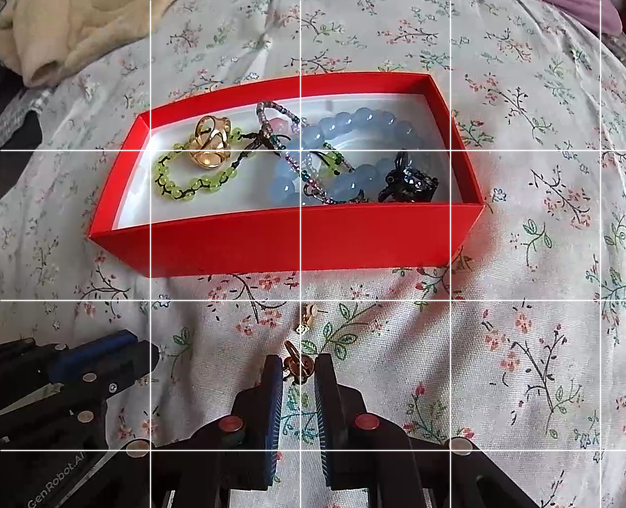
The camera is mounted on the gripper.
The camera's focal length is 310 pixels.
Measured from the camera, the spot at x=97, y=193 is 21.4 centimetres away.
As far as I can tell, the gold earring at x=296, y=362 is 12.8 centimetres from the camera.
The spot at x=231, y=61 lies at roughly 25.8 centimetres from the camera.
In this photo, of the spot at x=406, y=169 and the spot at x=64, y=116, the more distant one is the spot at x=64, y=116.
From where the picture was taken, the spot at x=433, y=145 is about 13.9 centimetres away.
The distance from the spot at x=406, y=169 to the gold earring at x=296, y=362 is 9.5 centimetres.
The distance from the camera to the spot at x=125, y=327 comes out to 16.3 centimetres.
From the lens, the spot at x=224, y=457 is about 6.3 centimetres away.
